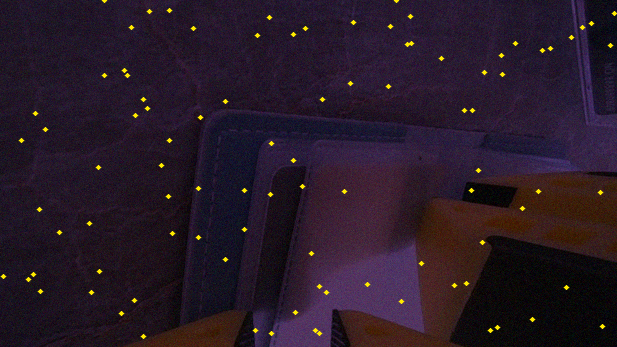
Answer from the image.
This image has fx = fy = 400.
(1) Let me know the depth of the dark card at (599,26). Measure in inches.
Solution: 5.6 inches
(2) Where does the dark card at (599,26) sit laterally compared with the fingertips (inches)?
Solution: 4.3 inches to the right
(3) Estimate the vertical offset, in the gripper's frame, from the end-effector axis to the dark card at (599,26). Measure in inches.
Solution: 2.3 inches up
